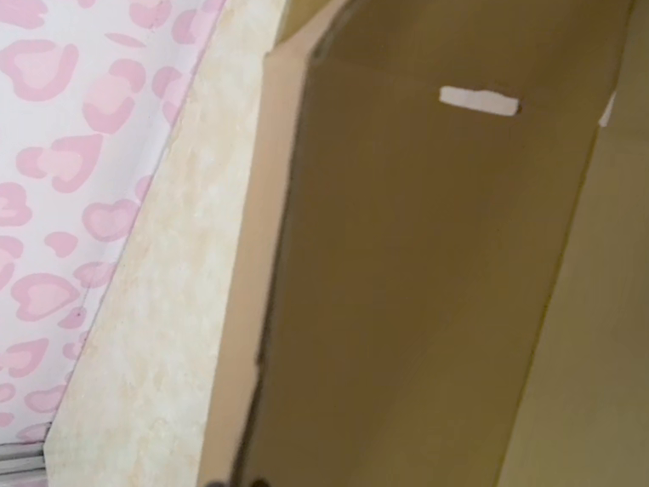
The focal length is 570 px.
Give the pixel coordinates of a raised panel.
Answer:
(409, 226)

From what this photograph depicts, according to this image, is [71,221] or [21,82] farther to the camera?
[71,221]

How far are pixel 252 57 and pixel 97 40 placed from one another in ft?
0.487

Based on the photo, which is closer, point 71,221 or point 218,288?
point 218,288

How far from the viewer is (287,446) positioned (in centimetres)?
13.4

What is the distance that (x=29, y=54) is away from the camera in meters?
0.434

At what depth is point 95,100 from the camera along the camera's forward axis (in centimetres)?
49.0

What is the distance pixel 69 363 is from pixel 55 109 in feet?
1.172

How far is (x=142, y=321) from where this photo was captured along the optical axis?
1.741 ft

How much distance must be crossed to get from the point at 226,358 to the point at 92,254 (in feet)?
1.851

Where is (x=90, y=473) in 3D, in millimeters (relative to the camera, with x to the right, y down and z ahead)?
(-255, 231, 605)

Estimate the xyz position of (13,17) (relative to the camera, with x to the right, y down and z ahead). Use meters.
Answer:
(-0.248, -0.168, 0.410)

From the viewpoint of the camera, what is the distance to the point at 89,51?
18.03 inches

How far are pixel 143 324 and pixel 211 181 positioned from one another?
16.4 cm

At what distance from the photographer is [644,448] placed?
0.682 ft

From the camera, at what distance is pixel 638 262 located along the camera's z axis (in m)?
0.203

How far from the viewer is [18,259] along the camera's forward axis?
1.852 feet
